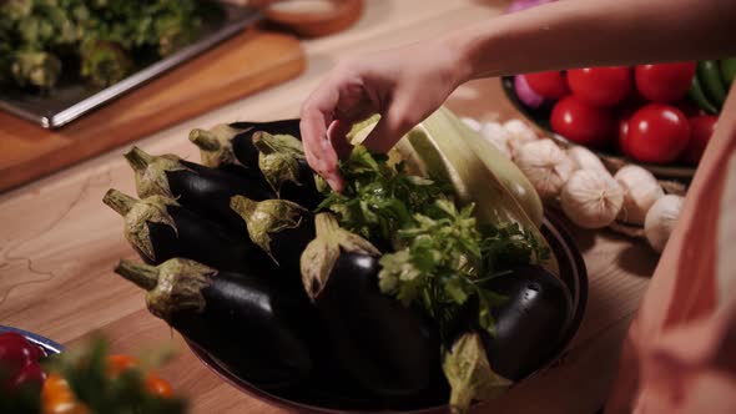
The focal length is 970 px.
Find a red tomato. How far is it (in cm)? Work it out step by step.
Position in the image: (664, 81)
Edges: (636, 84), (694, 75)
Apparent size = √((694 − 636)² + (84 − 75)²) = 59 px
Real size ≈ 5.8 cm
Depth = focal length × real size / apparent size = 970 × 5.8 / 59 = 95.4 cm
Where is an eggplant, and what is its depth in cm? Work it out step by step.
Position in the image: (232, 318)
Edges: (120, 261), (312, 361)
Apparent size = √((312 − 120)² + (361 − 261)²) = 216 px
Real size ≈ 15.8 cm
Depth = focal length × real size / apparent size = 970 × 15.8 / 216 = 71.0 cm
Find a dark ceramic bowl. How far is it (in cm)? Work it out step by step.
Position in the image: (601, 154)
Edges: (504, 91), (691, 178)
Apparent size = √((691 − 504)² + (178 − 91)²) = 206 px
Real size ≈ 20.7 cm
Depth = focal length × real size / apparent size = 970 × 20.7 / 206 = 97.5 cm
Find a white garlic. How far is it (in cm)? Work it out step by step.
Position in the image: (591, 198)
Edges: (561, 192), (620, 206)
Apparent size = √((620 − 561)² + (206 − 192)²) = 61 px
Real size ≈ 5.6 cm
Depth = focal length × real size / apparent size = 970 × 5.6 / 61 = 89.0 cm
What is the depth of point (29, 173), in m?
1.04
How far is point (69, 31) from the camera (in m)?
1.22
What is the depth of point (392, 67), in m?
0.77
